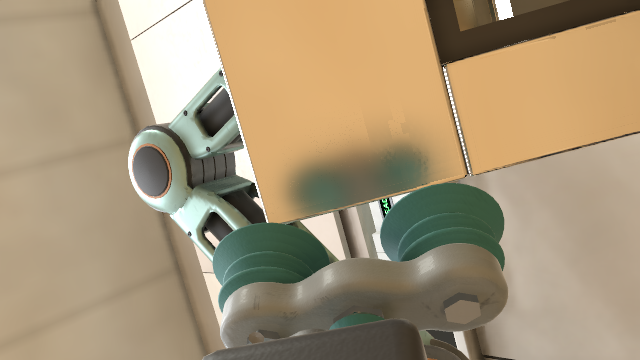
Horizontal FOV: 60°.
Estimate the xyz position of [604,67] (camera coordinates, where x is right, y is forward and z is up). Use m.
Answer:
(0.107, 0.210, 0.042)

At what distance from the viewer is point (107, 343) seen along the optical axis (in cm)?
242.6

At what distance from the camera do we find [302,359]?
73 mm

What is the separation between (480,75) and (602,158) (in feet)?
1.286

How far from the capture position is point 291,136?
22.3 centimetres

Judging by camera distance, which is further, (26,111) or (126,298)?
(126,298)

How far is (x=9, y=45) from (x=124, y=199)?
0.785m

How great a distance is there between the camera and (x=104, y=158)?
2.492 m

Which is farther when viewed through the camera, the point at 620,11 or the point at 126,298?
the point at 126,298

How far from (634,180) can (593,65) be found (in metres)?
0.375

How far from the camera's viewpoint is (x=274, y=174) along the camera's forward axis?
0.742ft

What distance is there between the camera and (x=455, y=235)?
0.131 metres

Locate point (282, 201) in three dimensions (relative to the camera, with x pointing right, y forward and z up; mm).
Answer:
(-15, 227, -9)

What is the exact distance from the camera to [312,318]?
0.132 m

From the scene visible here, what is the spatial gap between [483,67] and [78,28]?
2598 millimetres

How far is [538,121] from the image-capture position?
215 mm

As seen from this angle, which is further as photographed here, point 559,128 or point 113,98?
point 113,98

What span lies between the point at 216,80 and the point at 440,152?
0.369 meters

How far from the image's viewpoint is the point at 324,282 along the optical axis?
0.428ft

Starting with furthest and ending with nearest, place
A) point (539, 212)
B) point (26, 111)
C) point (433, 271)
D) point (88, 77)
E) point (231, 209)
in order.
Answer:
point (88, 77) > point (26, 111) > point (539, 212) > point (231, 209) > point (433, 271)

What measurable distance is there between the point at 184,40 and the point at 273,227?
4.822 ft

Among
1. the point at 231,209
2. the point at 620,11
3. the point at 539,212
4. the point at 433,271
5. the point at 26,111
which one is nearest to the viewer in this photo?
the point at 433,271

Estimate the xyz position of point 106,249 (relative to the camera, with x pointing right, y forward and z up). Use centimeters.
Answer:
(-94.1, 246.0, -30.6)
